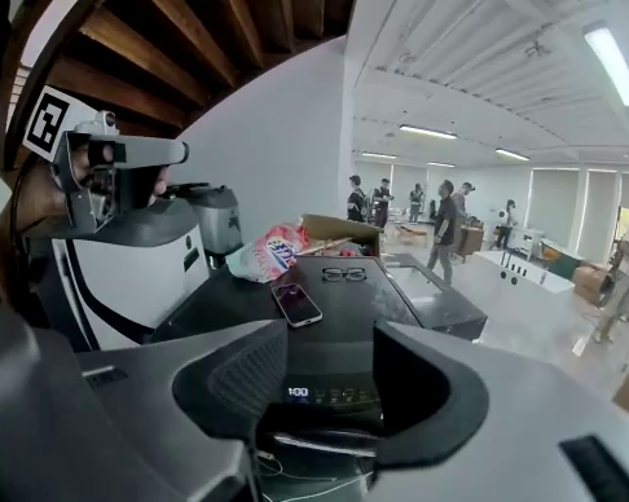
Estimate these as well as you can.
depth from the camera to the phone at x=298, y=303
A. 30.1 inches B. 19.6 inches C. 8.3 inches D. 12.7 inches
B
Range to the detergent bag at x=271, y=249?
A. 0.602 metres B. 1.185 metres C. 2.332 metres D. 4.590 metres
A
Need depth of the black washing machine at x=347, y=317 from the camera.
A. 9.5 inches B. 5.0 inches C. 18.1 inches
C
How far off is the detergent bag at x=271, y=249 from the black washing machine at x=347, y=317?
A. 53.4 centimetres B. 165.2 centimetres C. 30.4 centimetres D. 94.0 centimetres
C
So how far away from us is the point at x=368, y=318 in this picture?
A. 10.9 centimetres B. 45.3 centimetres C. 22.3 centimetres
B
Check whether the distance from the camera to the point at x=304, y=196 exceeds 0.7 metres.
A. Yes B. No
A
